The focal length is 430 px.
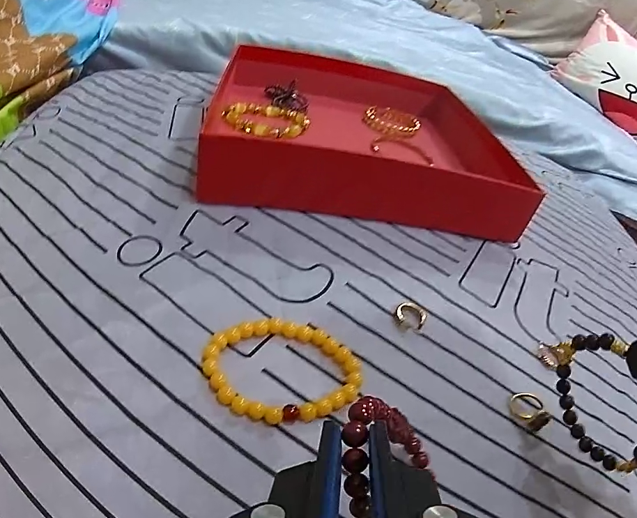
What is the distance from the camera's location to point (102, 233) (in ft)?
0.753

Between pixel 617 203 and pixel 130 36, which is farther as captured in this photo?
pixel 617 203

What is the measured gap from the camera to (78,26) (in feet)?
1.410

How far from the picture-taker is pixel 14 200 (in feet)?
0.772

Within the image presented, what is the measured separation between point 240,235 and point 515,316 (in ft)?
0.586

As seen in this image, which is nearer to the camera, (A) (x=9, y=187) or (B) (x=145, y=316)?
(B) (x=145, y=316)

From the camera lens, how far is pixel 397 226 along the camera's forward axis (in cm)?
29.4

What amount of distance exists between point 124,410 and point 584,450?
22.4 centimetres

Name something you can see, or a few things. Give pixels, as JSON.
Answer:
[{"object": "glossy yellow bead bracelet", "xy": [281, 371]}]

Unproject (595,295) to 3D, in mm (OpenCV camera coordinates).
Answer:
(225, 23, 297)

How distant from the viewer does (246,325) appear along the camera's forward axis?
0.654ft

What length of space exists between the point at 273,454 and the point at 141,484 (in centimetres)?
5.5

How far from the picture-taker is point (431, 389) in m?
0.198

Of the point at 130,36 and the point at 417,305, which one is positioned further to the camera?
the point at 130,36

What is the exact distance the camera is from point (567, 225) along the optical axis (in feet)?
1.224

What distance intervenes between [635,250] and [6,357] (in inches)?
22.19

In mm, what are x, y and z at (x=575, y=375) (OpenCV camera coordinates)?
(160, 68, 225)

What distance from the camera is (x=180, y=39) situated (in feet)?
1.632
